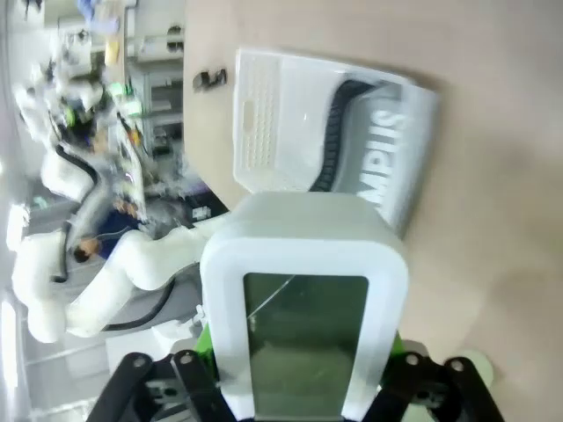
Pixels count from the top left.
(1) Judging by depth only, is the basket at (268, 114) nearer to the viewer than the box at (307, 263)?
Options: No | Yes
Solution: No
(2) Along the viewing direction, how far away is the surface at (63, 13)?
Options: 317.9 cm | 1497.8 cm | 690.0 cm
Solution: 317.9 cm
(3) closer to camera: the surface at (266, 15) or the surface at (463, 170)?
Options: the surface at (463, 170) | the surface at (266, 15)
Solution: the surface at (463, 170)
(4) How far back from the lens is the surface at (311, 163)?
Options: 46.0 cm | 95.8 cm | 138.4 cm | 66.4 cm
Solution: 46.0 cm
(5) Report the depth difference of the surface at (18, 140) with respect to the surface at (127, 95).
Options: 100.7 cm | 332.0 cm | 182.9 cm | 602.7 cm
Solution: 182.9 cm
